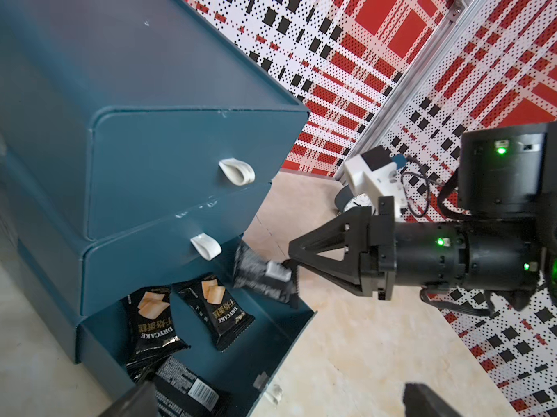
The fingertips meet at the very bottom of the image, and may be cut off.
Measured at the fingertips, my distance to the bottom drawer at <230, 369> is 0.22 metres.
